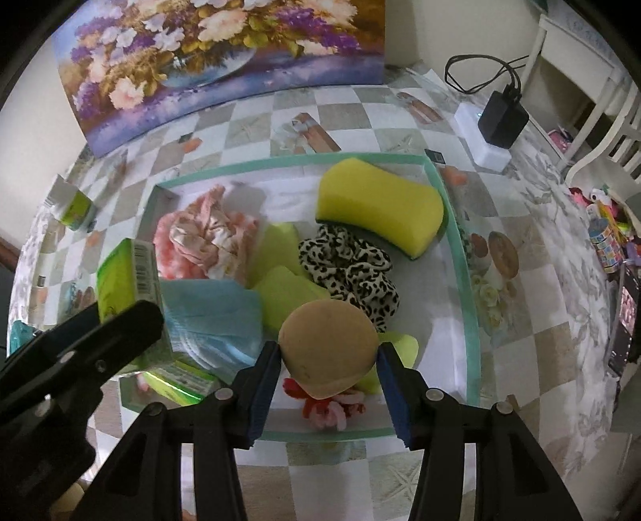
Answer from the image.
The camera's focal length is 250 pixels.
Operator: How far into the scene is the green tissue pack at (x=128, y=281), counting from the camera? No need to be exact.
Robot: The camera sees the green tissue pack at (x=128, y=281) at a depth of 8 cm.
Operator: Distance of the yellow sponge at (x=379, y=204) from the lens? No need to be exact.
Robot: The distance between the lens and the yellow sponge at (x=379, y=204) is 17 cm.
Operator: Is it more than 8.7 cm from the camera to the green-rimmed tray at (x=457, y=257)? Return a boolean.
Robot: True
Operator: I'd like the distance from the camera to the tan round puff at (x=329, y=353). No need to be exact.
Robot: The tan round puff at (x=329, y=353) has a depth from the camera of 11 cm.
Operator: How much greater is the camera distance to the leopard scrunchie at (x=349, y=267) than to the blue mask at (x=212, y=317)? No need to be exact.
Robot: Relative to the camera, the leopard scrunchie at (x=349, y=267) is deeper than the blue mask at (x=212, y=317) by 3 cm.
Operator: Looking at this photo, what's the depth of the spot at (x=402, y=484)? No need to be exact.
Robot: The z-distance from the camera to the spot at (x=402, y=484) is 14 cm.
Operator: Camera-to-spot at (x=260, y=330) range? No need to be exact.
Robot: Relative to the camera, the spot at (x=260, y=330) sits at a depth of 15 cm.
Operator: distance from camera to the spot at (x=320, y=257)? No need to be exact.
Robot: Looking through the camera, the spot at (x=320, y=257) is about 17 cm away.
